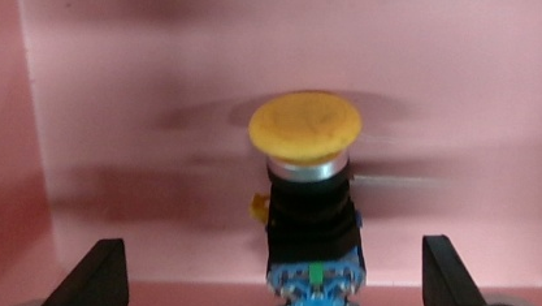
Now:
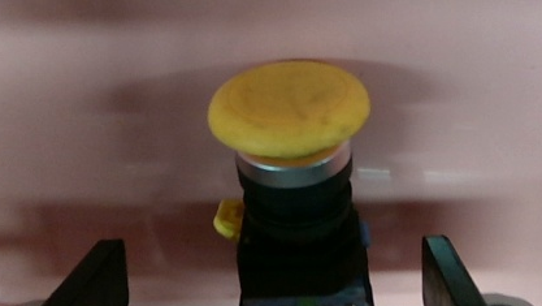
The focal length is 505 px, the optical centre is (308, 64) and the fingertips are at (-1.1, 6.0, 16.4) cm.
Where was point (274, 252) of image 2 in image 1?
[293, 229]
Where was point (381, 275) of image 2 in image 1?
[372, 253]
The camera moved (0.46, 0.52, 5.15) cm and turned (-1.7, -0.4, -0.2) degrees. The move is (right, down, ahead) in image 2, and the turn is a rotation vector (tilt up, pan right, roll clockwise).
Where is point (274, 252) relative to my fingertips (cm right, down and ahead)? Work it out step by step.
Same point in image 1: (293, 229)
Lens distortion: small
With the camera's turn undone = (293, 229) rotated by (1.7, 0.4, 0.2) degrees = (296, 212)
Parallax in y = 212 - 252 = -40 px
Pixels from centre = 212 - 64 = 148 px
Depth = (focal length * move down - pixels from centre * move ahead) / parallax = (505 * 0.52 - 148 * 5.15) / (-40) = (262.6 - 762.2) / (-40) = -499.6 / (-40) = 12.5 cm
Right of the camera = (x - centre x) * depth / focal length = (274 - 308) * 12.5 / 505 = -0.8 cm
Down from the camera = (y - centre y) * depth / focal length = (252 - 64) * 12.5 / 505 = 4.7 cm
From the fingertips = (right, down, depth) - fingertips = (-0.8, 4.7, 12.5) - (-1.1, 6.0, 16.4) = (0.3, -1.3, -3.9) cm
Would the fingertips close on that exact spot? maybe
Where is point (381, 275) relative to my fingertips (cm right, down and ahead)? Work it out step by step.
Same point in image 1: (372, 253)
Lens distortion: small
With the camera's turn undone = (372, 253) rotated by (1.7, 0.4, 0.2) degrees = (374, 236)
Parallax in y = 236 - 275 = -39 px
Pixels from centre = 236 - 64 = 172 px
Depth = (focal length * move down - pixels from centre * move ahead) / parallax = (505 * 0.52 - 172 * 5.15) / (-39) = (262.6 - 885.8) / (-39) = -623.2 / (-39) = 16.0 cm
Right of the camera = (x - centre x) * depth / focal length = (381 - 308) * 16.0 / 505 = 2.3 cm
Down from the camera = (y - centre y) * depth / focal length = (275 - 64) * 16.0 / 505 = 6.7 cm
From the fingertips = (right, down, depth) - fingertips = (2.3, 6.7, 16.0) - (-1.1, 6.0, 16.4) = (3.4, 0.7, -0.4) cm
Would the fingertips close on that exact spot? maybe
